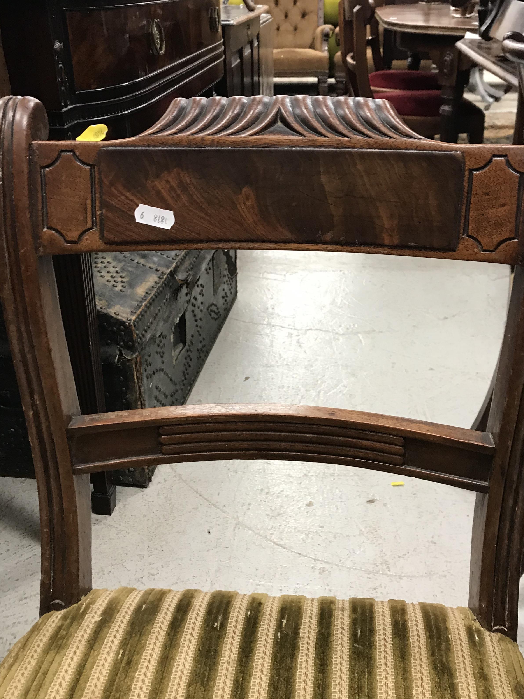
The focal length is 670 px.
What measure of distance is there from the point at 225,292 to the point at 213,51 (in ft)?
2.46

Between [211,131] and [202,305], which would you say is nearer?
[211,131]

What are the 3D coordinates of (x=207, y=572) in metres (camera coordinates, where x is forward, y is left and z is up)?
(1.35, 0.11, -0.44)

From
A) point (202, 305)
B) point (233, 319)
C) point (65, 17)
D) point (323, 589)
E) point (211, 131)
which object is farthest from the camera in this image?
point (233, 319)

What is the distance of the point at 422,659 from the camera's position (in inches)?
25.2

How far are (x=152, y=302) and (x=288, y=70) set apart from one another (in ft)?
14.6

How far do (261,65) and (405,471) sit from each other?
9.83 feet

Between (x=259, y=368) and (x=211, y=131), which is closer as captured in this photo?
(x=211, y=131)

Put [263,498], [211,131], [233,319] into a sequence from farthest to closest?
[233,319] > [263,498] > [211,131]

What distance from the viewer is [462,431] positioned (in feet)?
2.20

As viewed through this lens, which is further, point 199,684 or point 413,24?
point 413,24

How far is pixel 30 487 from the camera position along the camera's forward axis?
1576mm

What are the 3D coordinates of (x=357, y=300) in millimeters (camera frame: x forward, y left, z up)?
(2447, -348, 180)

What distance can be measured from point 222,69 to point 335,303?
0.89m

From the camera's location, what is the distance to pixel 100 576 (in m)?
1.34

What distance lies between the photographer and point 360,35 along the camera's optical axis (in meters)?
2.63

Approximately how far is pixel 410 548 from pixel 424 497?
17 centimetres

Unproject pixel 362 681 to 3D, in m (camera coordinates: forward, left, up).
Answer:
(0.62, -0.09, -0.30)

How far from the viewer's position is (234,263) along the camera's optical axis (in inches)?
92.2

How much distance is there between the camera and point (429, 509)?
1513mm

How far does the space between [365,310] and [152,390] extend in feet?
3.42

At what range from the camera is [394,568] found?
1.36 meters

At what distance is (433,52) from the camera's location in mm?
2619
